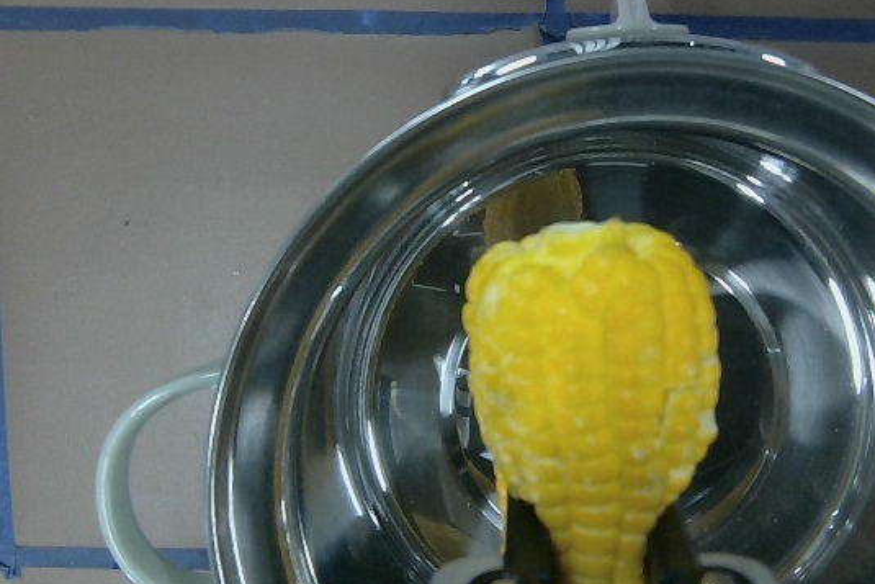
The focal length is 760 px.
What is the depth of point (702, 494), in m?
0.283
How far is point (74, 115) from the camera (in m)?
0.314
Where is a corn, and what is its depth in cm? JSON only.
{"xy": [591, 319], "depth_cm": 14.6}
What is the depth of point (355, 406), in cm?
23.3
